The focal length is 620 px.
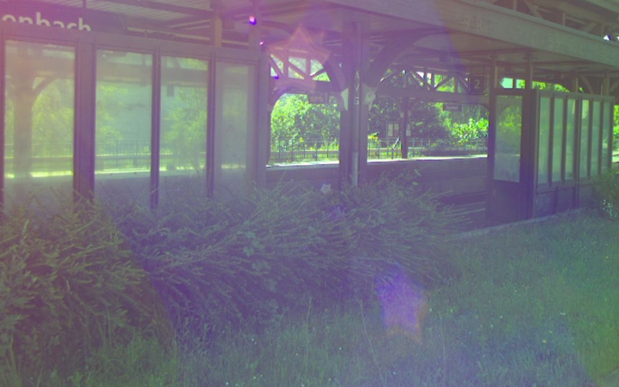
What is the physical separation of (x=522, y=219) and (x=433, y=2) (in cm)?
425

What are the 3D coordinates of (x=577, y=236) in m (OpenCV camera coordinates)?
(3.61, 0.54, 8.45)

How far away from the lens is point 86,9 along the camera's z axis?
602 centimetres

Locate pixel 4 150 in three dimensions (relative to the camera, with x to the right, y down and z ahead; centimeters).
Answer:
(-219, -30, 440)

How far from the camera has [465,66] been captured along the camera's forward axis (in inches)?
537

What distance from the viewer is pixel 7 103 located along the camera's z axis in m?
4.42

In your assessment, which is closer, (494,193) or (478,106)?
(494,193)

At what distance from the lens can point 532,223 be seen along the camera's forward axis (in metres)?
9.59

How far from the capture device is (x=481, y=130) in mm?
42061

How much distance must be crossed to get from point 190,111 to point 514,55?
314 inches

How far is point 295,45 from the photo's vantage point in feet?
33.0

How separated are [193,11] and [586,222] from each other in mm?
6355

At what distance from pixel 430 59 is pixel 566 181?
11.7 feet

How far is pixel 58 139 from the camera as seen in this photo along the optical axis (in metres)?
4.73

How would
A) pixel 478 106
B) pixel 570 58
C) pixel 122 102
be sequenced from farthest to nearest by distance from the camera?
pixel 478 106
pixel 570 58
pixel 122 102

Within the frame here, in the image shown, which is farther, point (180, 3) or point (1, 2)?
point (180, 3)

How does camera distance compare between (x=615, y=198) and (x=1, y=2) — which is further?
(x=615, y=198)

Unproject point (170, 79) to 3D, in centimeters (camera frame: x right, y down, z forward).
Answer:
(-121, -96, 531)

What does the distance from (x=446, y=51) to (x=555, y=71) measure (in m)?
5.09

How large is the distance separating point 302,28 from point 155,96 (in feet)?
11.8

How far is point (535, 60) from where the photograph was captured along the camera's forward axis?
1224cm

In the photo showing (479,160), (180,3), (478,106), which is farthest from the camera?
(478,106)

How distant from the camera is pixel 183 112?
5481 millimetres
